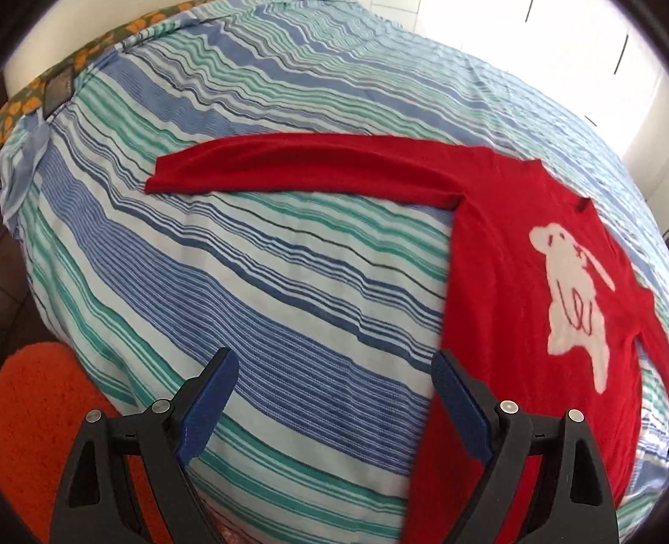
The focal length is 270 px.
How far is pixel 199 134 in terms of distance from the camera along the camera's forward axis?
26.7 centimetres

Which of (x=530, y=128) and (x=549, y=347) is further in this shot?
(x=530, y=128)

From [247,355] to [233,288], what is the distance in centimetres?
4.8

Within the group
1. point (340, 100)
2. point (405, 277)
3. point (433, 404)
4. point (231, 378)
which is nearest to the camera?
point (231, 378)

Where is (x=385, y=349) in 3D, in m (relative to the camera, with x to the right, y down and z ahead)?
(0.032, 0.048, 0.160)

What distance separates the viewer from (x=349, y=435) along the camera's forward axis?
0.126 m

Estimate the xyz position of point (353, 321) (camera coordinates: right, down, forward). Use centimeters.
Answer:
(1.2, 3.1, 16.8)

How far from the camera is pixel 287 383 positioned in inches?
5.45

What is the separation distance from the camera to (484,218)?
231 millimetres

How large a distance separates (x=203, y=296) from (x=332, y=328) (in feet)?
0.286

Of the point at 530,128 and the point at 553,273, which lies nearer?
the point at 553,273

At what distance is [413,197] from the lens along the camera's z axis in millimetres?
235

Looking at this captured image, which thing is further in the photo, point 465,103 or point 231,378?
point 465,103

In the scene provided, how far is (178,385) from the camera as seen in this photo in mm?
119

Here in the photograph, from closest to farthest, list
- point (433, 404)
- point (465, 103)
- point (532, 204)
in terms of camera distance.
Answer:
point (433, 404)
point (532, 204)
point (465, 103)

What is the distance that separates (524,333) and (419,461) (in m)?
0.131

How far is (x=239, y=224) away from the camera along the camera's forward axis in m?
0.203

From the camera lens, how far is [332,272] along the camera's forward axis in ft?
0.611

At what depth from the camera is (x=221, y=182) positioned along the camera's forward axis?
0.745 ft

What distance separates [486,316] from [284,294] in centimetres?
14.7

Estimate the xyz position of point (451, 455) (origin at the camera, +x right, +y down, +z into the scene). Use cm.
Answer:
(7.3, 11.3, 12.3)

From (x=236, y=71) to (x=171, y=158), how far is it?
0.248 meters

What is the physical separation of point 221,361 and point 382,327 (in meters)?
0.105
